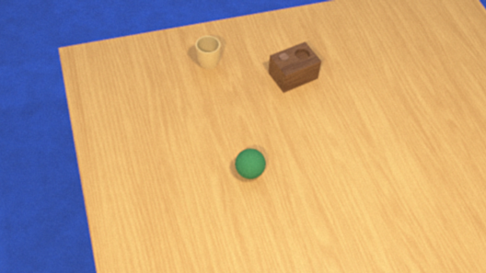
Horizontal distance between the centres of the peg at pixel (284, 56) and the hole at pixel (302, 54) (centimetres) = 4.2
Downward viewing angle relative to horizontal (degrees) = 55
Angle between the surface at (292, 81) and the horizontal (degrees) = 90
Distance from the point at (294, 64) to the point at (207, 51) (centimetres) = 19.3
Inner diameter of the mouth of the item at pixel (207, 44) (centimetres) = 4.5
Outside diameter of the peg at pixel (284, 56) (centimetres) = 1.9
